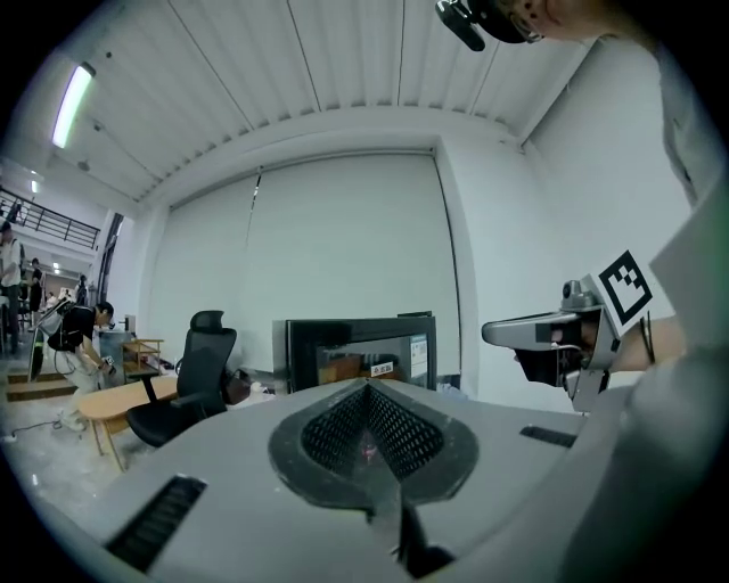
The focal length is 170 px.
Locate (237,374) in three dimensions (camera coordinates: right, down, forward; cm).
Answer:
(-104.6, 68.1, 116.0)

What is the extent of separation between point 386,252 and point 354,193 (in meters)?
0.603

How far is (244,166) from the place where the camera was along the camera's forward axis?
54.50 inches

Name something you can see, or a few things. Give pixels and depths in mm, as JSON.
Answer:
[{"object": "fridge", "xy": [358, 352], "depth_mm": 319}]

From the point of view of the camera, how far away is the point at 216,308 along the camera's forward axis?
4.274ft

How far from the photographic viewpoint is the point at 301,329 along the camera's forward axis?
0.263 meters

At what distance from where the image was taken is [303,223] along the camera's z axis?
133.3 centimetres

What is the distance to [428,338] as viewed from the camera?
445 mm

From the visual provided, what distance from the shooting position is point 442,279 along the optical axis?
3.972ft

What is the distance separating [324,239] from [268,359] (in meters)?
1.051

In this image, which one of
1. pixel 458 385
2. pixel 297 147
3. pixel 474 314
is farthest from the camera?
pixel 297 147

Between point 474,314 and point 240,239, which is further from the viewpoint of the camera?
point 240,239

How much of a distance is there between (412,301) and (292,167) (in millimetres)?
1708

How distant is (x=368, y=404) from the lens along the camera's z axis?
10.1cm

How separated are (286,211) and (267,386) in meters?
1.475

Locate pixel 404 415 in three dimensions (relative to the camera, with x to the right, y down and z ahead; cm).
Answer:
(2.0, 6.0, 7.2)

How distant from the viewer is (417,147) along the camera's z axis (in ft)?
4.358

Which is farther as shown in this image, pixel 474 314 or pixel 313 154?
pixel 313 154
